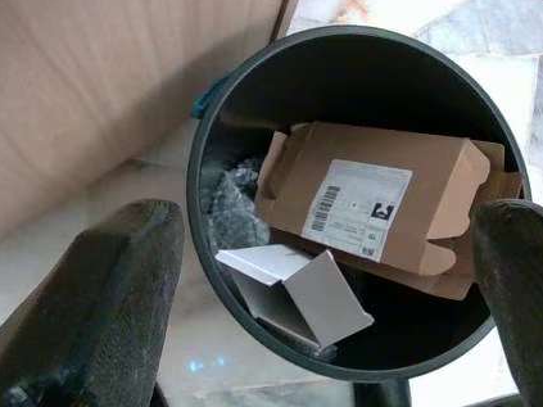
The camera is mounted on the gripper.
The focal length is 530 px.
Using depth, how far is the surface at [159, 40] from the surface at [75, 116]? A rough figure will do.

roughly 8 cm

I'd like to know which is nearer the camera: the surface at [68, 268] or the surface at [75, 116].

the surface at [68, 268]

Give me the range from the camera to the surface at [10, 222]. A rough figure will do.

roughly 49 cm

